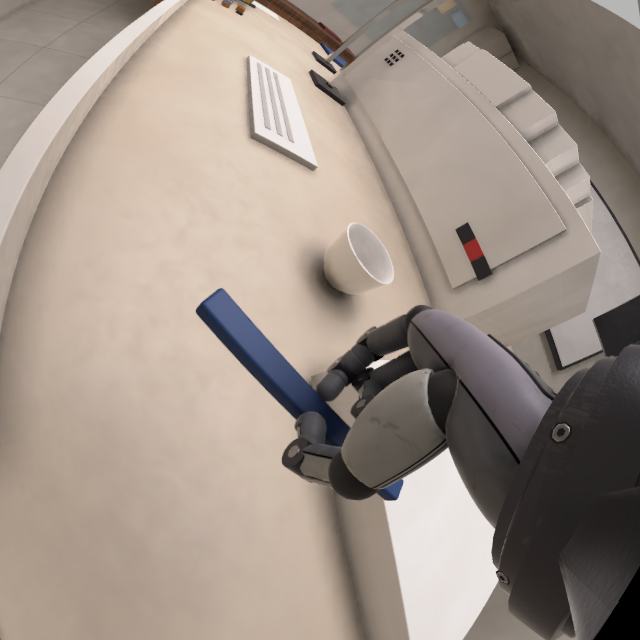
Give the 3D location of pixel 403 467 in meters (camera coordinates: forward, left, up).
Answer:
(0.077, -0.023, -0.041)

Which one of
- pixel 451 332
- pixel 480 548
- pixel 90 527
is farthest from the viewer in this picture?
pixel 480 548

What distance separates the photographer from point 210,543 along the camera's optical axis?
0.666 feet

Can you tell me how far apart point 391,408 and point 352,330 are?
0.39 meters

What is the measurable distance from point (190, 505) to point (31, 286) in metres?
0.23

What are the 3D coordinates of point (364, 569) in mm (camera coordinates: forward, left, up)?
(263, -49, -277)

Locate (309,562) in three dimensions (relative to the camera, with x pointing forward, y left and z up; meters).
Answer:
(0.253, 0.011, -0.252)

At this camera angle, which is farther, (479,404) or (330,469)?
(330,469)

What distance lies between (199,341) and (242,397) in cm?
6.9

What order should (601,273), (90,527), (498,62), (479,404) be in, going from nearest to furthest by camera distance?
(479,404), (90,527), (498,62), (601,273)

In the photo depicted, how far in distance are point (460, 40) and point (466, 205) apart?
4850mm

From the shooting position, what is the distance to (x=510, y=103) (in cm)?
61.2

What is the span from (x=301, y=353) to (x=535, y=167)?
2.334ft

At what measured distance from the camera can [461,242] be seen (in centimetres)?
69.4

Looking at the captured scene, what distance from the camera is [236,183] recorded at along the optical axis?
0.41 meters

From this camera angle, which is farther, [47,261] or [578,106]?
[578,106]

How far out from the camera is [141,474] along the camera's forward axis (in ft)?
0.64

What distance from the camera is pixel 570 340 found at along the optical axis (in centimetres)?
255.1

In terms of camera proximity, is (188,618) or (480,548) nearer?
(188,618)

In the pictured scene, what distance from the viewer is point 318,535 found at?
276 mm

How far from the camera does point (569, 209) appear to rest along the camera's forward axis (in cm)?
50.3

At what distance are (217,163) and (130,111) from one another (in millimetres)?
162

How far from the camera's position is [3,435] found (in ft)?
0.41
